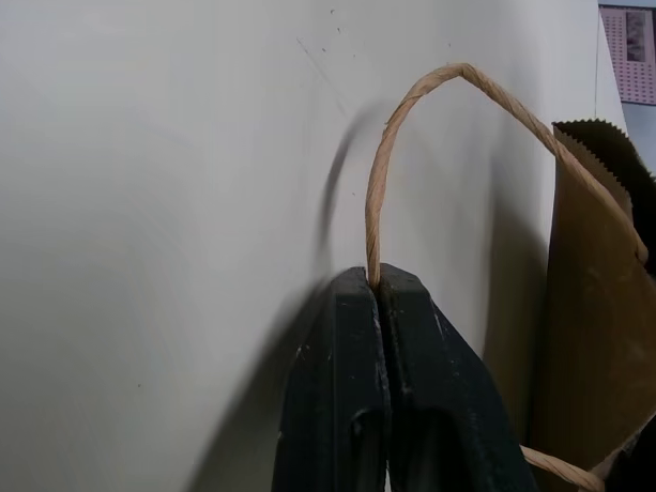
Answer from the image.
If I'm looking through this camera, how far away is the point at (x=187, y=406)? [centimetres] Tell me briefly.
It's roughly 7.1 cm from the lens.
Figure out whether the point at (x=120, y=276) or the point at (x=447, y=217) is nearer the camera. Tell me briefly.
I'd say the point at (x=120, y=276).
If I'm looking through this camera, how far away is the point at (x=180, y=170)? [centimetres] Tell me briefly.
About 7.1 cm from the camera.
